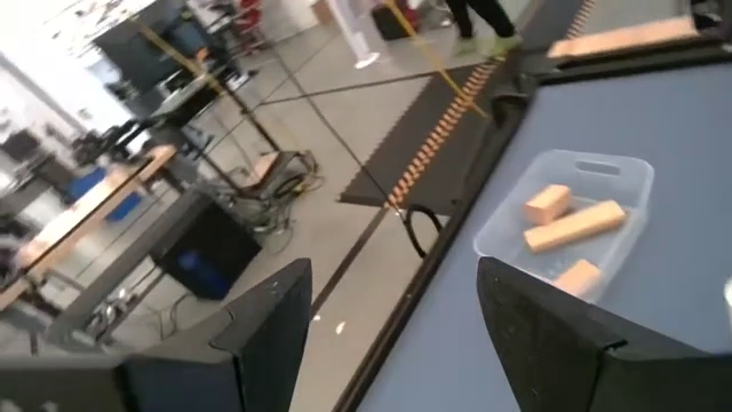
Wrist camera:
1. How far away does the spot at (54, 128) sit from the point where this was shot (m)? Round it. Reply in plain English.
The spot at (54, 128) is at a depth of 2.9 m.
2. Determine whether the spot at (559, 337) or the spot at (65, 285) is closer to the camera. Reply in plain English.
Comparing how far the spot at (559, 337) and the spot at (65, 285) are from the camera, the nearer is the spot at (559, 337).
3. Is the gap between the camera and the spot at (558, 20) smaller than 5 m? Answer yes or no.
yes
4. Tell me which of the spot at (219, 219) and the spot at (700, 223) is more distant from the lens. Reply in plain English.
Checking the spot at (219, 219) against the spot at (700, 223), the farther from the camera turns out to be the spot at (219, 219).
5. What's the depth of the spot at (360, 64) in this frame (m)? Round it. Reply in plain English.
The camera is separated from the spot at (360, 64) by 4.1 m.
